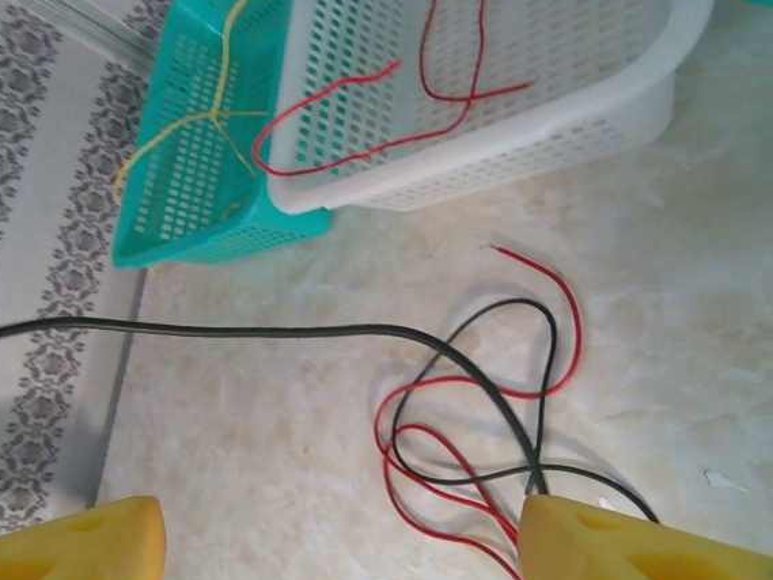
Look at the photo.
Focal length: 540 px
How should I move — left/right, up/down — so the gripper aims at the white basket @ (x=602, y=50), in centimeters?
16.4 to the right / 8.0 up

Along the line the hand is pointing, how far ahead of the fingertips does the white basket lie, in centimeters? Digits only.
29.7

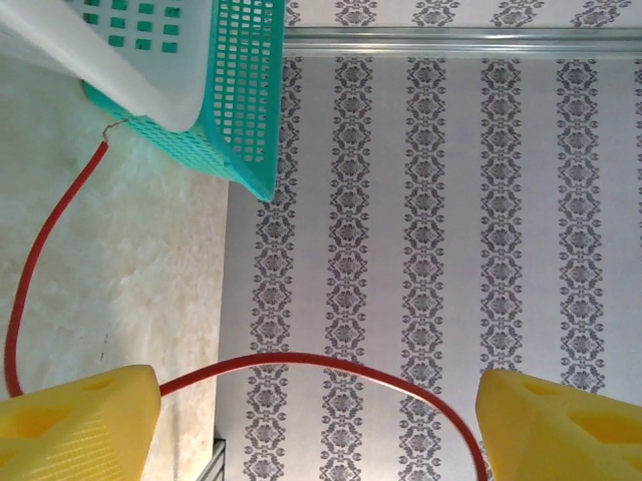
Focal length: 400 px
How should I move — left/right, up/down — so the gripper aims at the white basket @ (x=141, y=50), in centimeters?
9.6 to the left / 7.3 up

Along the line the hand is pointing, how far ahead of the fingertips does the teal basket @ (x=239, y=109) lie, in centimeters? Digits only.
43.5

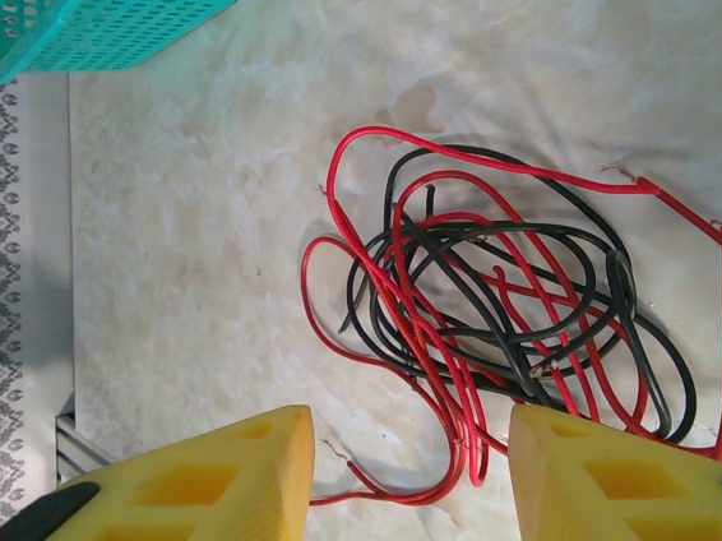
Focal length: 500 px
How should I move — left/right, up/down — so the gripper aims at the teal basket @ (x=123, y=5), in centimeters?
17.6 to the left / 6.9 up

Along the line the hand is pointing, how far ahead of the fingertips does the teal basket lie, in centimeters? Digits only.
27.1

